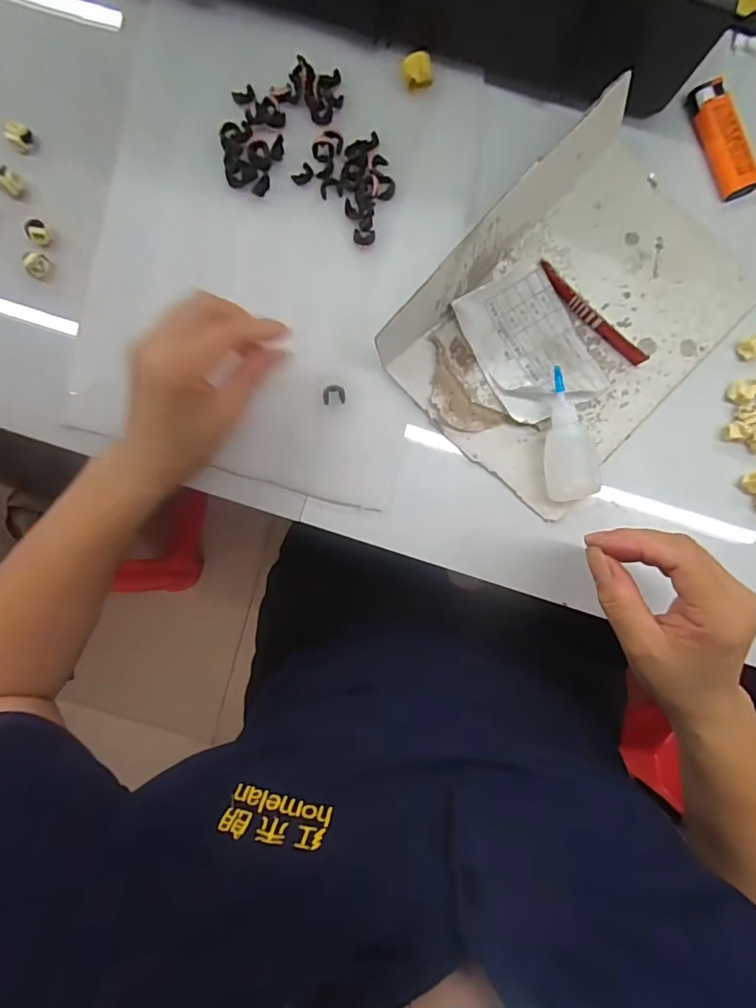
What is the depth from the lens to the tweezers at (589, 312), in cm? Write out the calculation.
Opposite edges: (539, 264), (643, 362)
Real span across the view: about 10.1 cm
Span in pixels = sqrt((643 - 539)^2 + (362 - 264)^2) = 143 px
Focal length: about 480 px
Distance = focal length * real span / span in pixels = 480 * 10.1 / 143 = 33.9 cm
